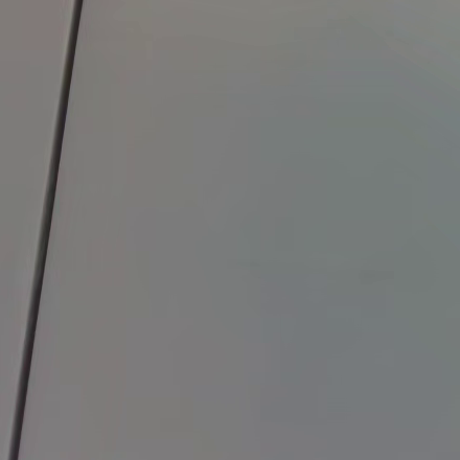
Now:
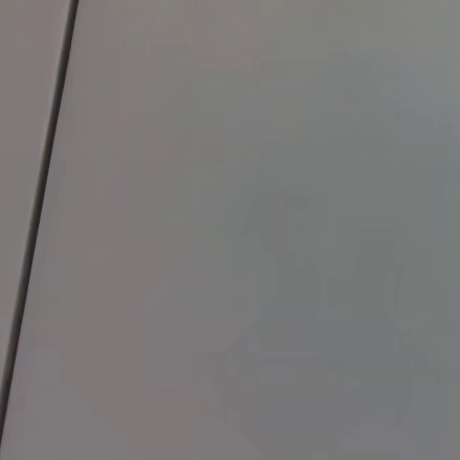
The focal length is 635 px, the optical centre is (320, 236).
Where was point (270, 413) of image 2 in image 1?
[295, 321]
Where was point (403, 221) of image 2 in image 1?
[431, 132]
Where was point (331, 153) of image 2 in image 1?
[359, 61]
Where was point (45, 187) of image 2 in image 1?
[68, 95]
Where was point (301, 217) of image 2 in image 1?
[327, 129]
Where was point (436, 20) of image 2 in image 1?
out of view
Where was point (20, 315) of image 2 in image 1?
[48, 223]
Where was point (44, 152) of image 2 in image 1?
[66, 59]
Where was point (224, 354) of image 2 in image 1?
[250, 264]
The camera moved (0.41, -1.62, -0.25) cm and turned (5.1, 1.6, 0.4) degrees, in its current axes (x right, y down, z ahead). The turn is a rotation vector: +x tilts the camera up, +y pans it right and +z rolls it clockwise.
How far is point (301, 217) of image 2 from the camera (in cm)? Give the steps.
Match in image 1: (327, 129)
Lens distortion: small
With the camera's turn undone = (327, 129) rotated by (-5.1, -1.6, -0.4) degrees = (309, 186)
Disparity in y = 186 − 217 = -31 px
Pixels from centre = 186 − 236 = -50 px
Depth = (focal length × move down − pixels from centre × move ahead) ÷ disparity = (635 × (-1.62) − (-50) × (-0.25)) ÷ (-31) = (-1028.7 − 12.5) ÷ (-31) = -1041.2 ÷ (-31) = 33.6 cm
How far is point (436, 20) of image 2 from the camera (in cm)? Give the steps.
Match in image 1: out of view, so can't triangulate
Estimated depth ≈ 36.3 cm
